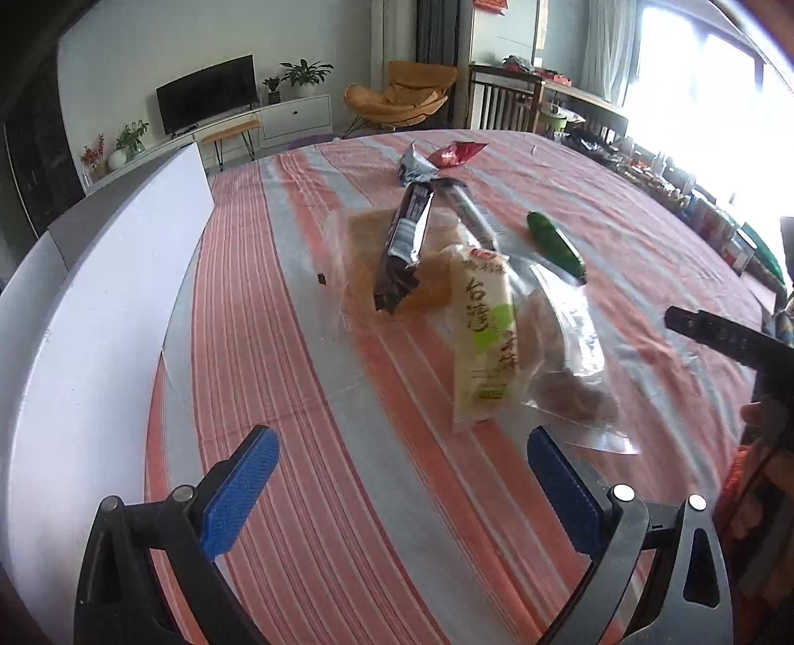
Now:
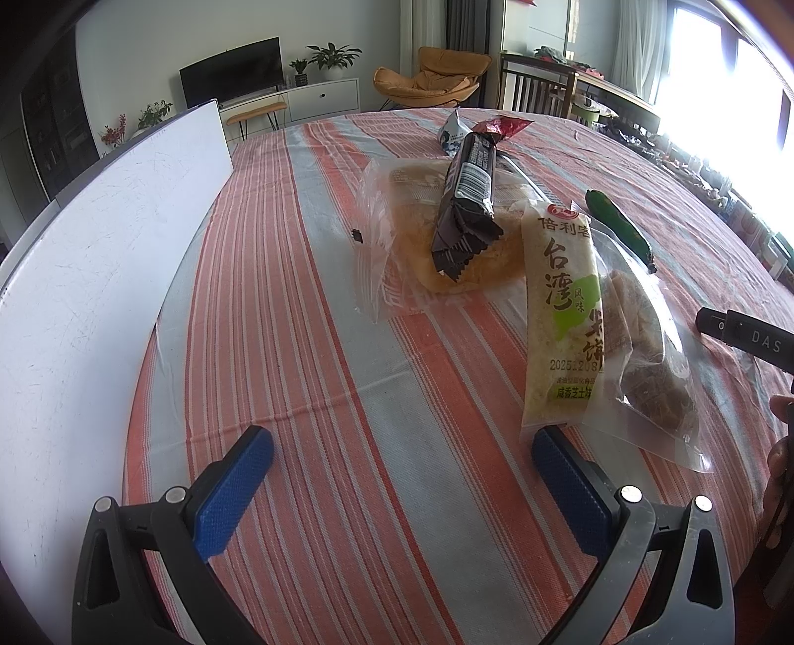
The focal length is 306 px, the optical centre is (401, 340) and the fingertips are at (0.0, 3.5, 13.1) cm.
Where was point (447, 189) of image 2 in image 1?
[386, 243]
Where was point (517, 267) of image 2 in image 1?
[448, 296]
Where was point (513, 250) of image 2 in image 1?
[444, 284]
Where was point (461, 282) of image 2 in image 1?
[400, 313]
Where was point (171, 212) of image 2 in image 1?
[165, 254]
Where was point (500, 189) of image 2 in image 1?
[436, 232]
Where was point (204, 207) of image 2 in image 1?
[193, 244]
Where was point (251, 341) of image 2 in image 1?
[244, 362]
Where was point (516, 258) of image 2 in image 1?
[447, 289]
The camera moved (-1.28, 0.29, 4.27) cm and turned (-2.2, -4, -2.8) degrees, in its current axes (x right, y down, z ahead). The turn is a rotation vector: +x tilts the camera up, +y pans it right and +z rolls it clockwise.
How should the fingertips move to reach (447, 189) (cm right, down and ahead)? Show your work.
Match in image 1: (386, 243)
Lens distortion: too large to triangulate
Estimated depth ≈ 11.1 cm
Right of the camera ≈ 1.8 cm
Down from the camera ≈ -6.0 cm
From the fingertips = (right, down, depth) - fingertips = (1.8, -6.0, 11.1) - (0.0, 3.5, 13.1) = (1.8, -9.5, -2.0) cm
Would the fingertips close on that exact spot? no
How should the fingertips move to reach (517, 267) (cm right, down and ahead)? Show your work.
Match in image 1: (448, 296)
Lens distortion: too large to triangulate
Estimated depth ≈ 14.8 cm
Right of the camera ≈ 6.1 cm
Down from the camera ≈ -3.8 cm
From the fingertips = (right, down, depth) - fingertips = (6.1, -3.8, 14.8) - (0.0, 3.5, 13.1) = (6.1, -7.3, 1.7) cm
Would the fingertips close on that exact spot? no
